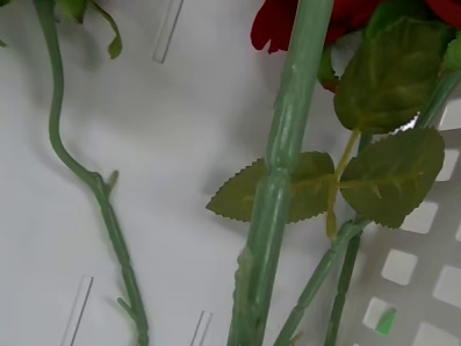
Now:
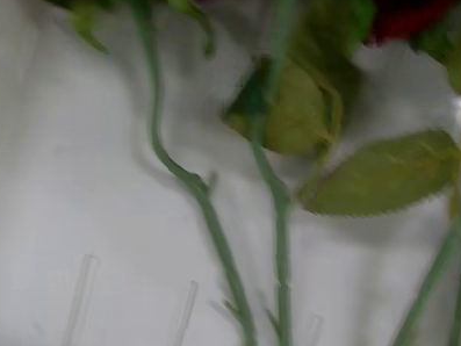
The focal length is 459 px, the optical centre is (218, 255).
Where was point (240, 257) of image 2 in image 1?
[138, 255]
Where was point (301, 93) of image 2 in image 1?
moved
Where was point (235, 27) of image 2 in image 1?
[142, 26]
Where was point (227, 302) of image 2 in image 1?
[121, 299]
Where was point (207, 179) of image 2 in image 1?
[108, 178]
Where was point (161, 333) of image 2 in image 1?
[57, 326]
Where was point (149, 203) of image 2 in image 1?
[47, 198]
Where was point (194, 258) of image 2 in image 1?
[92, 254]
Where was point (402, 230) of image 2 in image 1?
[291, 238]
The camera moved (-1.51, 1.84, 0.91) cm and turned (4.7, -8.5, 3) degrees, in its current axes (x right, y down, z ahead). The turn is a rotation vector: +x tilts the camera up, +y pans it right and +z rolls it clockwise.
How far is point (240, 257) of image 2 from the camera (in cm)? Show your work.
Match in image 1: (138, 255)
Lens distortion: small
Corrected for the turn = (138, 255) rotated by (-4.7, 8.5, -3) degrees = (208, 295)
Parallax in y = 295 − 257 = 38 px
Pixels from centre = 295 − 255 = 40 px
Depth = (focal length × move down − pixels from centre × move ahead) ÷ parallax = (459 × 1.84 − 40 × 0.91) ÷ 38 = (844.56 − 36.4) ÷ 38 = 808.16 ÷ 38 = 21.3 cm
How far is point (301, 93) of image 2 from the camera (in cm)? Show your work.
Match in image 1: it moved, so can't triangulate
Depth ≈ 16.0 cm
